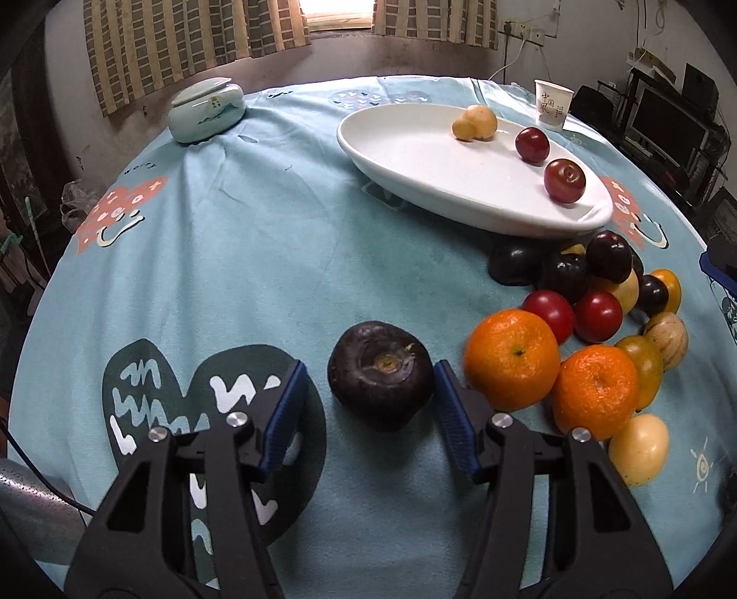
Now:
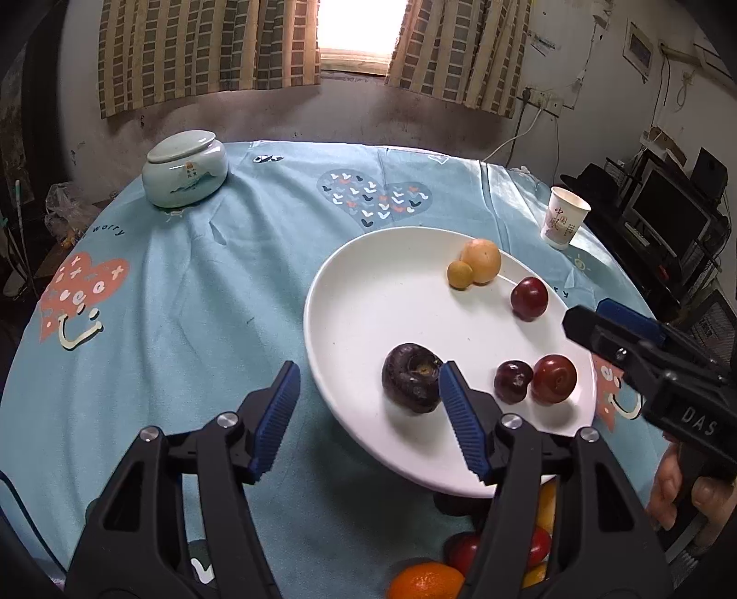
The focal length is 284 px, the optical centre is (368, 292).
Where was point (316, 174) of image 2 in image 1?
[326, 95]
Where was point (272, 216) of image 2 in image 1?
[294, 120]
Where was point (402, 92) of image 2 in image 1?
[390, 39]
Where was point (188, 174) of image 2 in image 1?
[213, 106]
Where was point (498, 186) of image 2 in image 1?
[491, 94]
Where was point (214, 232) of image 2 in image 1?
[244, 139]
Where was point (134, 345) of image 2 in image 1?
[178, 213]
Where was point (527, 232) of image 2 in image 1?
[522, 119]
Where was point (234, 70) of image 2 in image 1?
[228, 44]
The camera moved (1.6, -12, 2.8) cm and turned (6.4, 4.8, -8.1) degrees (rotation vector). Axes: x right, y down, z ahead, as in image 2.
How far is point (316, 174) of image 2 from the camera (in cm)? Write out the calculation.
In image 1: (326, 95)
Lens distortion: too large to triangulate
Depth by eye ≈ 39.8 cm
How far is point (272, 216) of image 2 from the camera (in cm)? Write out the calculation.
In image 1: (294, 120)
Lens distortion: too large to triangulate
Depth by eye ≈ 31.3 cm
